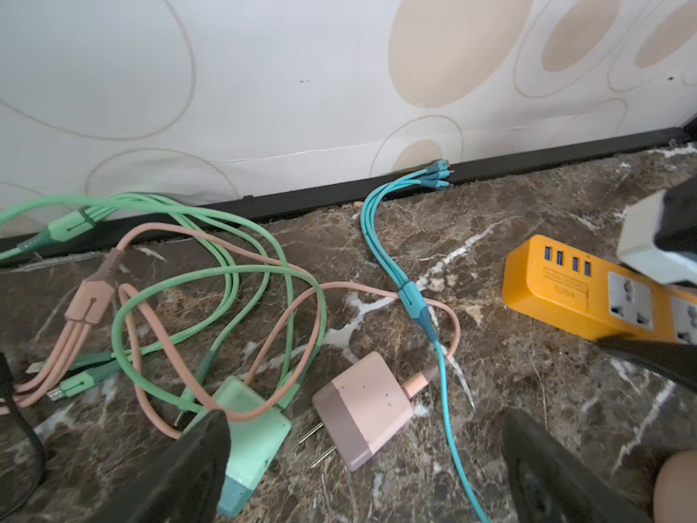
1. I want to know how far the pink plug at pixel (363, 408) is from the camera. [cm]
around 16.1 cm
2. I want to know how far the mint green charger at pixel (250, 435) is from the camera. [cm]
around 14.5 cm
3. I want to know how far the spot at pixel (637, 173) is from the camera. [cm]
around 30.1 cm
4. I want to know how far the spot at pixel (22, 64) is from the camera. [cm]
around 15.3 cm
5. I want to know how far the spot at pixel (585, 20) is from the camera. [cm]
around 21.2 cm
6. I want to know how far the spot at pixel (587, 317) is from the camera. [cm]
around 19.4 cm
